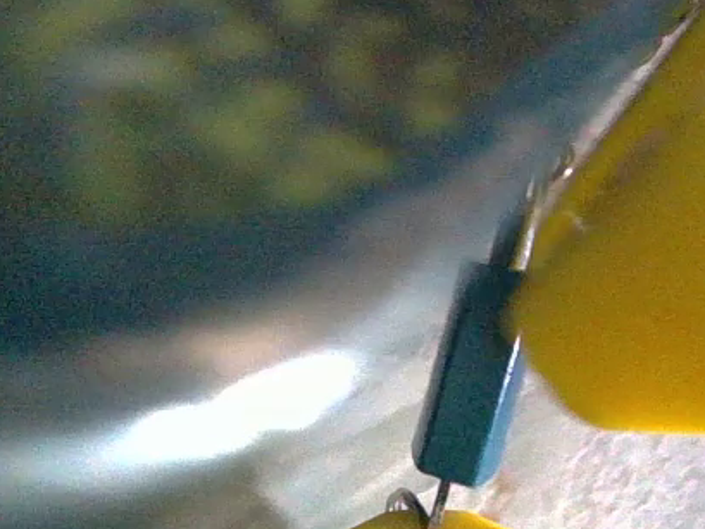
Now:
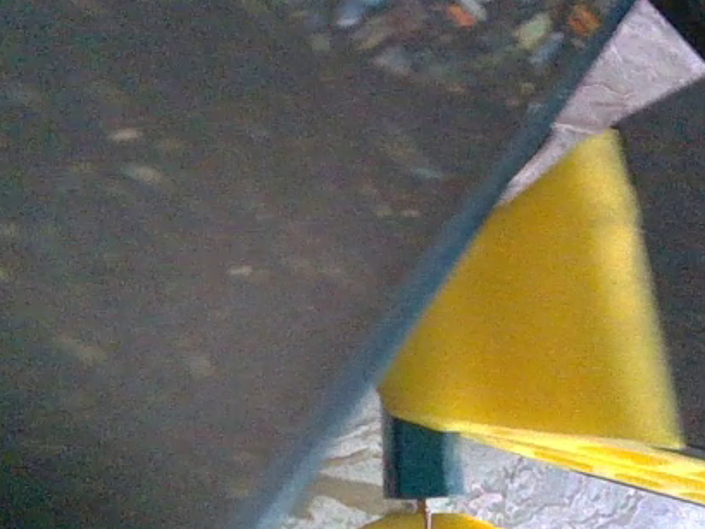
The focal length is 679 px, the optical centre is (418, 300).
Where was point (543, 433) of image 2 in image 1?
moved
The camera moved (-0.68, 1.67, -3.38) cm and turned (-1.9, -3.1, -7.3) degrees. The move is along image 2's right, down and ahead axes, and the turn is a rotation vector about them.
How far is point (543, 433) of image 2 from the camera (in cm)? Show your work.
In image 1: it moved, so can't triangulate
Depth by eye ~ 7.1 cm
